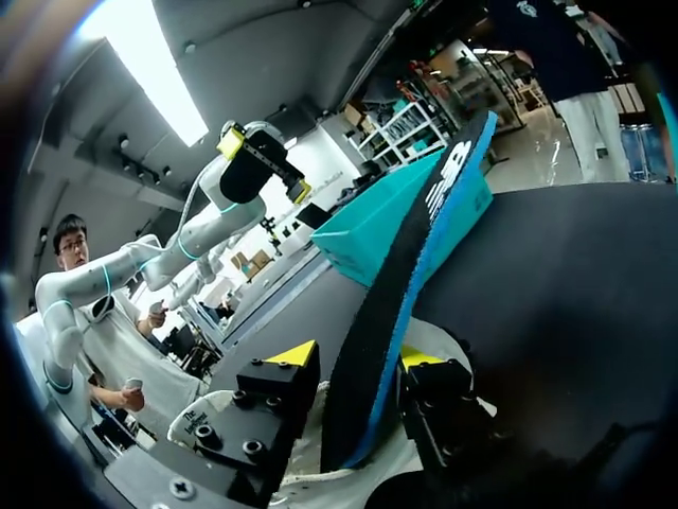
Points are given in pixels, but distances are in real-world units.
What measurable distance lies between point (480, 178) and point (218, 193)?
53.3 centimetres

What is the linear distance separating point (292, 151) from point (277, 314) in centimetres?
458.5

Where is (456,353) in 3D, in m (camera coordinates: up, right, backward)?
(-0.062, 0.067, -0.129)

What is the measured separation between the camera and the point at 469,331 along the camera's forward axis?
0.213 m

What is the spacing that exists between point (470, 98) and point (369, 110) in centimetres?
260.4

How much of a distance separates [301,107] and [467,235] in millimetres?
5419

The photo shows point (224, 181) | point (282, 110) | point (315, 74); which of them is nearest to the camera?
point (224, 181)

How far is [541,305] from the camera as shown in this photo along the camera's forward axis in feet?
0.539

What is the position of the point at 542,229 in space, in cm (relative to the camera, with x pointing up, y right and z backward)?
(4.5, 26.6, -23.2)

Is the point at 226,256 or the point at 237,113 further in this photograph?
the point at 226,256

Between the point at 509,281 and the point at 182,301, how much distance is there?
6.793 ft

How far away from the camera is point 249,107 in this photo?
3.123 meters

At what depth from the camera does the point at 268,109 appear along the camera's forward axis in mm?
3667

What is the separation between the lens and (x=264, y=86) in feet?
9.189

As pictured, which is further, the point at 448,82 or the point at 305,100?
the point at 305,100

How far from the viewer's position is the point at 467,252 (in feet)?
1.069

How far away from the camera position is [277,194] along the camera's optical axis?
14.066 feet

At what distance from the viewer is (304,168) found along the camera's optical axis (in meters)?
4.448

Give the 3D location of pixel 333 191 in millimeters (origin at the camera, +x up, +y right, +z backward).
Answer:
(1505, -491, -4644)

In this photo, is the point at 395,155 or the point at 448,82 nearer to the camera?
the point at 448,82

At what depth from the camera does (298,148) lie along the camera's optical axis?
438.3 centimetres

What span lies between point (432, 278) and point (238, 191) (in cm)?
33.0

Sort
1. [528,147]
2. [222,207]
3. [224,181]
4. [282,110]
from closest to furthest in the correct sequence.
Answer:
[224,181]
[222,207]
[528,147]
[282,110]
